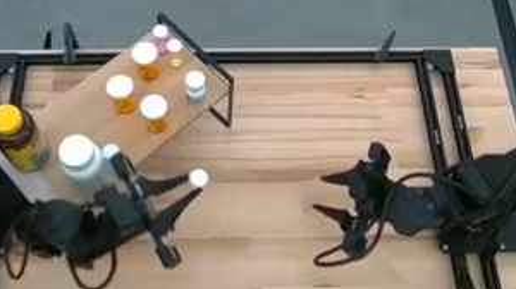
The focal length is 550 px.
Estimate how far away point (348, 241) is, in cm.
80.8
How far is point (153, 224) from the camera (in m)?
0.778
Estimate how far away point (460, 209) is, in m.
0.738
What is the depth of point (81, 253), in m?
0.778
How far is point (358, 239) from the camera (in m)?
0.809
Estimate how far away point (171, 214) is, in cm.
78.3
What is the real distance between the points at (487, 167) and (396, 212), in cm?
14.5
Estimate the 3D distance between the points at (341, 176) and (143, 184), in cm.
32.3
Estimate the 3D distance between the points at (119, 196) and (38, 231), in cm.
11.3
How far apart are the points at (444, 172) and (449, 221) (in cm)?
7.3
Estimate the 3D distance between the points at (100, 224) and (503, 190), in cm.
55.4
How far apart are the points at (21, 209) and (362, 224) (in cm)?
50.1
